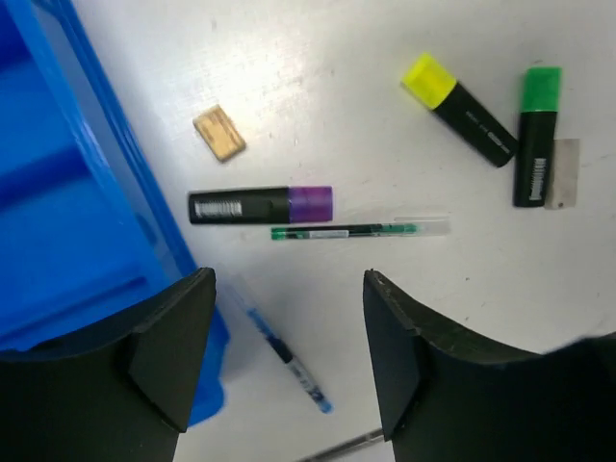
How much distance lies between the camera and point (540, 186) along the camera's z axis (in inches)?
11.55

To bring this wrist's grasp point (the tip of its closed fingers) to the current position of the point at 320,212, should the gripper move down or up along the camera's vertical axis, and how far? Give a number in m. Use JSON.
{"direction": "up", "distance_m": 0.033}

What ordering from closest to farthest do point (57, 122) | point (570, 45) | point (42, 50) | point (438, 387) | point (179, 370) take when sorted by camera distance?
point (438, 387) → point (179, 370) → point (42, 50) → point (57, 122) → point (570, 45)

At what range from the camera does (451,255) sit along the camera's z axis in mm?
309

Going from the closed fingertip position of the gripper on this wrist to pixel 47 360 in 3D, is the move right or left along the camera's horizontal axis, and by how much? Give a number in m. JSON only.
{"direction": "left", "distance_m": 0.032}

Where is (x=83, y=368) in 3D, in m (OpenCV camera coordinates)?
(-0.036, 0.022, 0.062)

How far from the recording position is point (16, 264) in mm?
273

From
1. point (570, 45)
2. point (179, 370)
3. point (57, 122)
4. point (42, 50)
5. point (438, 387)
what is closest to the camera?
point (438, 387)

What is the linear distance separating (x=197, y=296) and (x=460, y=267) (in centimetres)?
25.0

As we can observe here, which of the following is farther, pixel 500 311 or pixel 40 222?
pixel 500 311

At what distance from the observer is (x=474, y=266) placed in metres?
0.313

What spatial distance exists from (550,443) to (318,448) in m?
0.329

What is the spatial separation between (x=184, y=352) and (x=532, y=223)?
1.003ft

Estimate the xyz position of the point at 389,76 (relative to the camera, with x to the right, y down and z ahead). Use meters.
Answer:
(0.066, -0.118, 0.280)

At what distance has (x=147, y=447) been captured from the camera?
0.288ft

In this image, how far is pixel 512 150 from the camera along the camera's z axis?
28.7 centimetres

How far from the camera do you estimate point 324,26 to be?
0.270m

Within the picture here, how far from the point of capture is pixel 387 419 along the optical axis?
10.5 cm

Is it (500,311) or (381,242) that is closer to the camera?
(381,242)

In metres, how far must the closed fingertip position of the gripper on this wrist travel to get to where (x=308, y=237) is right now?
0.141

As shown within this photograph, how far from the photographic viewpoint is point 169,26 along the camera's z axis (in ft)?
0.855

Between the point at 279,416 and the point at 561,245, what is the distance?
280 millimetres

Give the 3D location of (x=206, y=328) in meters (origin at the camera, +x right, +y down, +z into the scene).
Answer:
(-0.034, 0.034, 0.136)

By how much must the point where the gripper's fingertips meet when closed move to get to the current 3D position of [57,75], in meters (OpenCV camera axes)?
(-0.114, -0.095, 0.034)

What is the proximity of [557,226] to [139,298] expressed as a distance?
344mm

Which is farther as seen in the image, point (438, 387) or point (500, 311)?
point (500, 311)

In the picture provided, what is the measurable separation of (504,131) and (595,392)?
295 mm
